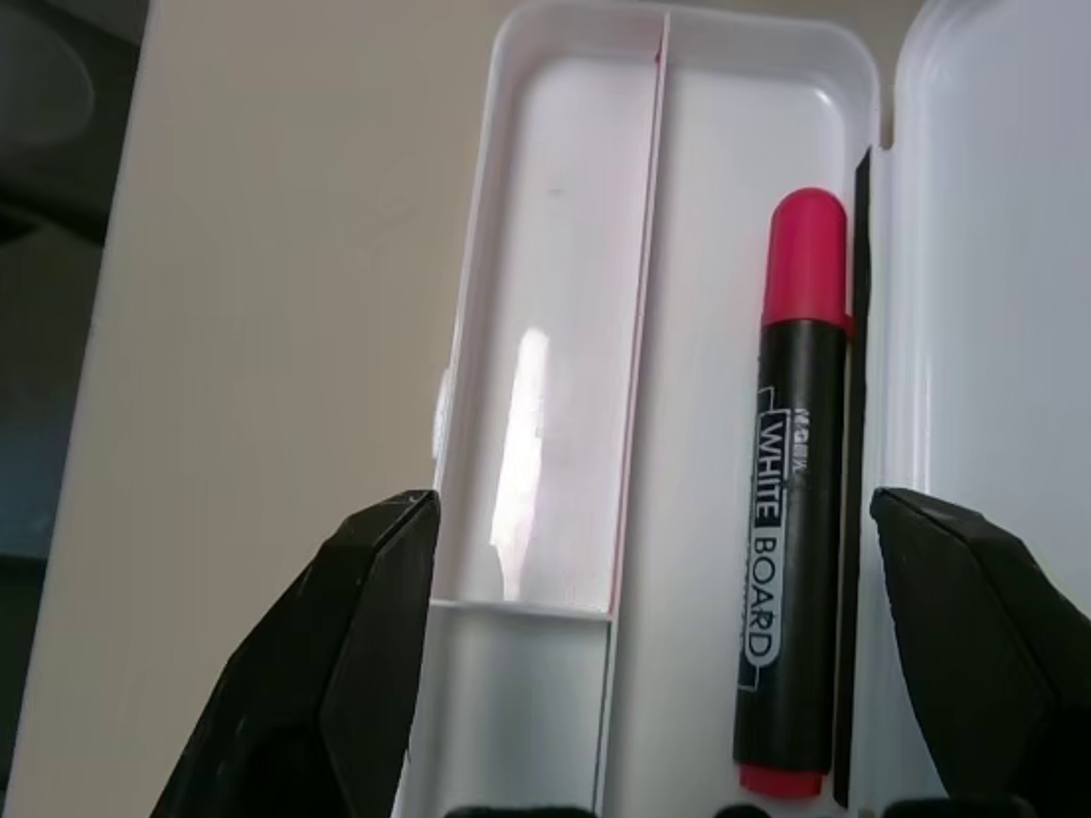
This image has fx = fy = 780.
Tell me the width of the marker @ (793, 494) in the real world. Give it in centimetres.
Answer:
1.7 cm
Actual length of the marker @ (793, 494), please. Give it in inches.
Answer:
4.8 in
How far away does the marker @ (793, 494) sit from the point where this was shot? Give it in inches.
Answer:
5.9 in
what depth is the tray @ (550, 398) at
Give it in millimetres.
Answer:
164 mm
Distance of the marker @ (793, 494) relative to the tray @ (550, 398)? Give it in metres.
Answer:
0.053 m
